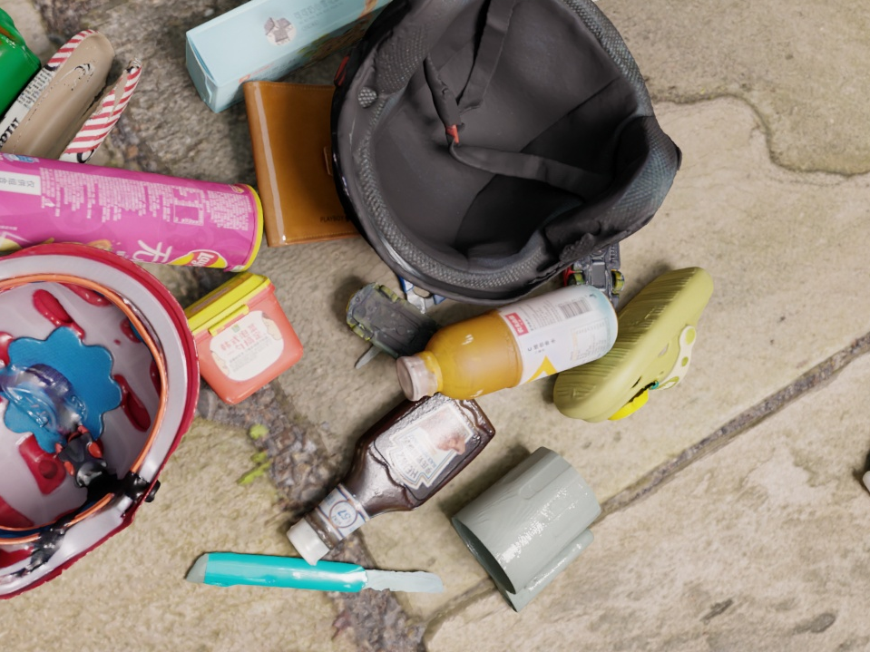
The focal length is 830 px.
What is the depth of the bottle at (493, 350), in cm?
69.4
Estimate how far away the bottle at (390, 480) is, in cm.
71.3
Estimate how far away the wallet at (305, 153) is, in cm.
69.6
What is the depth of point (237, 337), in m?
0.628
